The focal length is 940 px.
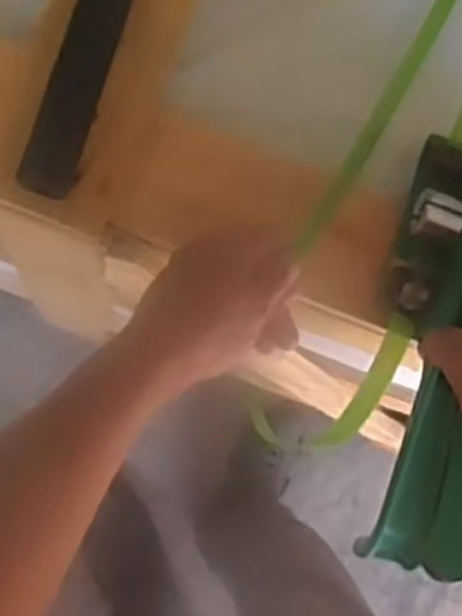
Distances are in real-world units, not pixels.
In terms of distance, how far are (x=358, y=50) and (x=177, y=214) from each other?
0.559ft

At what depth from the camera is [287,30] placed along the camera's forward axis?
625 mm

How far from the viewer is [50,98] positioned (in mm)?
547

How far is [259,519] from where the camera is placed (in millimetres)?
1083

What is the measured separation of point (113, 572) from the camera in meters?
1.339

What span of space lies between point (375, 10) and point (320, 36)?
0.142ft

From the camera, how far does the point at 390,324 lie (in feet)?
1.911

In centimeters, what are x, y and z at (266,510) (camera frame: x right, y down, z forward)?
(4.1, 23.1, 106.7)

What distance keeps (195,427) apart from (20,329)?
0.283 meters

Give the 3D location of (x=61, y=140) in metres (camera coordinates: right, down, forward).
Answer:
(-0.097, -0.095, 0.548)

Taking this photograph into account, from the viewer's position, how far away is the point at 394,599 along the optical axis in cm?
138.9

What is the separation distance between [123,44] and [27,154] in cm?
8.8

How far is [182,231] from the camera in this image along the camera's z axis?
1.903ft

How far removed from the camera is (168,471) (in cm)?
136.5

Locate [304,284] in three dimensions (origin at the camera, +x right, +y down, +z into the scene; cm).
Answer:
(4.6, -1.4, 58.5)

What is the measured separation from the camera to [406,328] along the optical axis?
57.4 cm
